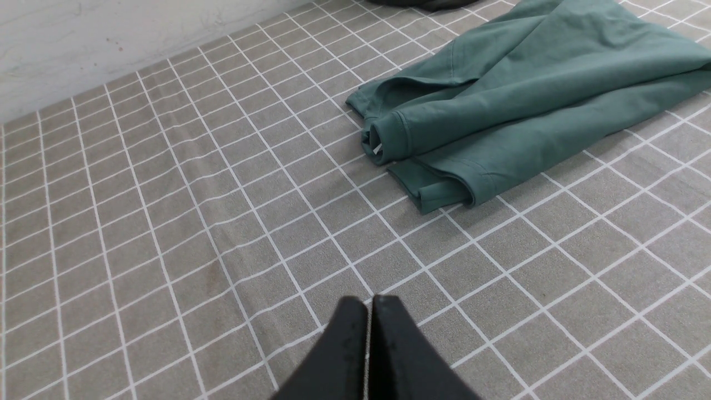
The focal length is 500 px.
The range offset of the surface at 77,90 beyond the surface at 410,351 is 64 centimeters.
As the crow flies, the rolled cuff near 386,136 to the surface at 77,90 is 52 centimeters.
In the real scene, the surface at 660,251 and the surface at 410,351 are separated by 37 centimeters, point to point.
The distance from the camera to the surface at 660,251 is 38 centimeters.
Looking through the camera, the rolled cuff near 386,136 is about 46 centimeters away.
